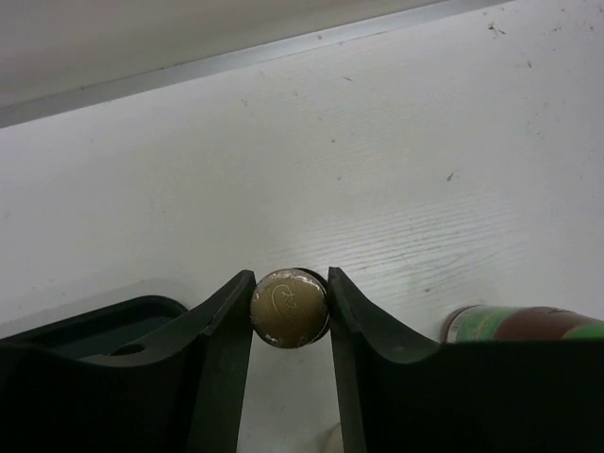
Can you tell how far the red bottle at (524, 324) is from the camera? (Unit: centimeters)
17.8 centimeters.
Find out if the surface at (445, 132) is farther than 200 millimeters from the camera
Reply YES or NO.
YES.
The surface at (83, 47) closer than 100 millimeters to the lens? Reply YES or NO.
NO.
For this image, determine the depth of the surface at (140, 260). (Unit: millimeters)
292 millimeters.
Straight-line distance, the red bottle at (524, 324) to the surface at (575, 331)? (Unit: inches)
1.2 inches.
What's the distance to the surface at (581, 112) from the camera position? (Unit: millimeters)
299 millimeters.
